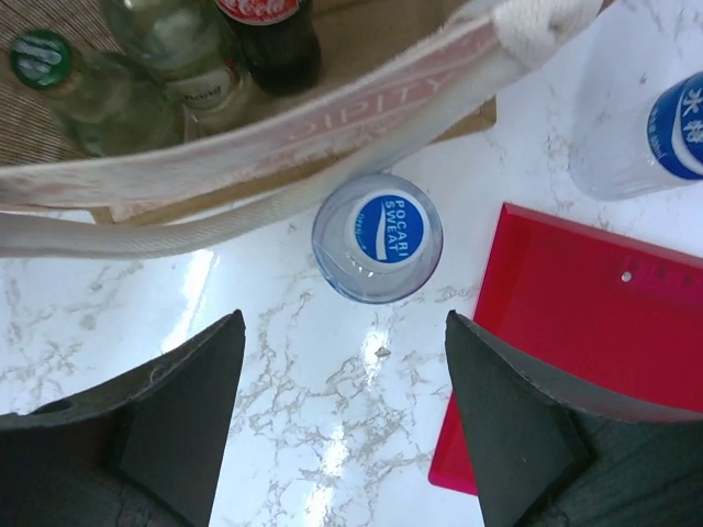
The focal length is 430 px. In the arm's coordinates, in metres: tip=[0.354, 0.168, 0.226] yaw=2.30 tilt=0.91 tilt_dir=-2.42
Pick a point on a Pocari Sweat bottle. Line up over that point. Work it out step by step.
Pocari Sweat bottle: pixel (377, 236)
Where the gripper would land: (342, 302)
Error right in the picture ~ 0.012 m
Error up in the picture ~ 0.030 m
Picture right, in the arm's axes = (cos(yaw), sin(yaw)) = (cos(2.30), sin(2.30)) = (-0.666, 0.746)
Picture up, in the arm's axes = (-sin(yaw), cos(yaw)) = (-0.746, -0.666)
Move = error right * picture right + error up * picture up = 0.012 * (-0.666, 0.746) + 0.030 * (-0.746, -0.666) = (-0.030, -0.011) m
Goal = tip + move = (0.354, 0.168) + (-0.030, -0.011) = (0.324, 0.157) m
Length of the move = sqrt((-0.030)**2 + (-0.011)**2) = 0.032 m
Lined up to begin with (within 0.02 m)? 0.032 >= 0.02, so no
